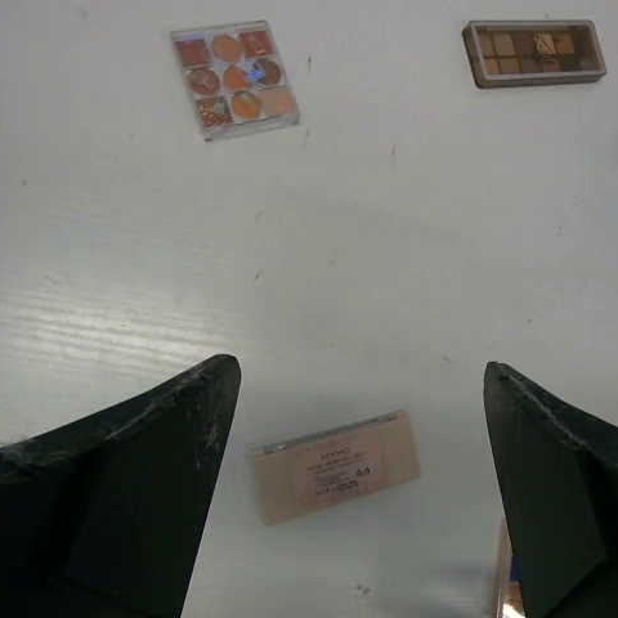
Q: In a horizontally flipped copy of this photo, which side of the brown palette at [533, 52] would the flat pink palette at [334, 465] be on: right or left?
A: right
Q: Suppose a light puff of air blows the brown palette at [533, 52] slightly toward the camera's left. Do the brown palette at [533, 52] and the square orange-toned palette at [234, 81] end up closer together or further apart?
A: closer together
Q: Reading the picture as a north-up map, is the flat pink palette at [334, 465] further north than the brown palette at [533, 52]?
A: no
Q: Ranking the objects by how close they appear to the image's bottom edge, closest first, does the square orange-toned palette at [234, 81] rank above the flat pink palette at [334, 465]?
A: no
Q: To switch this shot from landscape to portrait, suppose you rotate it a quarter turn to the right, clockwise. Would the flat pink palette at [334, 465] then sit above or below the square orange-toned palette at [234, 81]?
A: below
